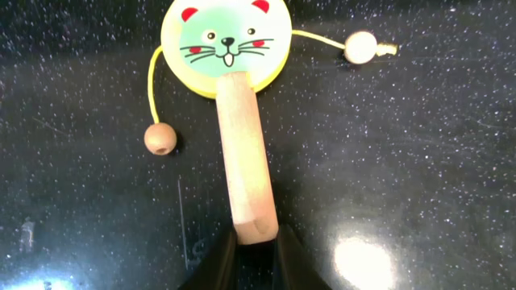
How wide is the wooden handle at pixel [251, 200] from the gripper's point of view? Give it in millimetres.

15 millimetres

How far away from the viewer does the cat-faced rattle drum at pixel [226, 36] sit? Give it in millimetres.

The camera is 93 millimetres from the cat-faced rattle drum at pixel [226, 36].

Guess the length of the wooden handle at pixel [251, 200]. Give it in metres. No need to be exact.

Maybe 0.06 metres.

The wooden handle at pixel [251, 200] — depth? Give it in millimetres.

Around 89 millimetres.

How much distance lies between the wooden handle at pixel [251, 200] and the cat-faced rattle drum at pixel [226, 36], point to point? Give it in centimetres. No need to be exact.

Looks like 6 centimetres.

